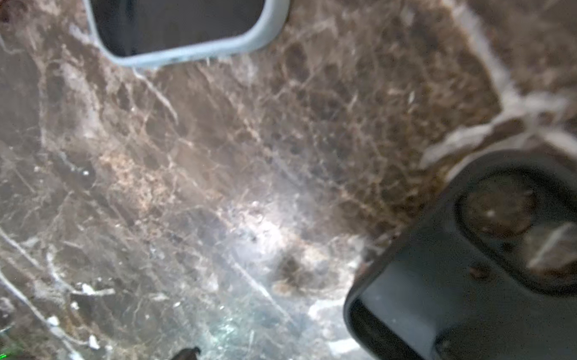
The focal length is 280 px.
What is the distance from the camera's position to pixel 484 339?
0.265ft

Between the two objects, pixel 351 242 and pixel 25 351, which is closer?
pixel 351 242

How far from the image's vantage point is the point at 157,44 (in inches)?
3.95

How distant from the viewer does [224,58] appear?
10.1 cm

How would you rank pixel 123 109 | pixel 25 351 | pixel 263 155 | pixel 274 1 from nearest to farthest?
pixel 274 1 → pixel 263 155 → pixel 123 109 → pixel 25 351

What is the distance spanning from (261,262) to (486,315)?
0.079 meters

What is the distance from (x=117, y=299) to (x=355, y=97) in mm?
162

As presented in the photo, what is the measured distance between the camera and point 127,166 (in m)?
0.134

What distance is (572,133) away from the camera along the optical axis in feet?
0.209

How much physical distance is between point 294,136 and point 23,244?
20.0cm

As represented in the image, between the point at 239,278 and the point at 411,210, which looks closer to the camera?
the point at 411,210

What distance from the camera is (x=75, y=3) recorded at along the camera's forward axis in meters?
0.125

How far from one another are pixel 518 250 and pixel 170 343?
0.162 metres

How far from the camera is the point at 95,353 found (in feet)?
0.617

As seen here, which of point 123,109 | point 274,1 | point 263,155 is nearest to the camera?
point 274,1

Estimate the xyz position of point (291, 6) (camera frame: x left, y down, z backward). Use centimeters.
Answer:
(-0.2, -4.8, -8.8)

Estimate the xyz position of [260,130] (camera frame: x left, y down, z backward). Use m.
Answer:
(0.009, -0.016, -0.101)

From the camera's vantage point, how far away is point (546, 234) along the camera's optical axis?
69mm

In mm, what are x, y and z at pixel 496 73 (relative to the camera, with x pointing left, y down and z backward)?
(-52, -25, -68)

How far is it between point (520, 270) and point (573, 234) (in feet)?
0.051

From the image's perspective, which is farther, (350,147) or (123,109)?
(123,109)

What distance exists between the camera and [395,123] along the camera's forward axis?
81 mm

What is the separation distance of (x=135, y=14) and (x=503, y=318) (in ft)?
0.482
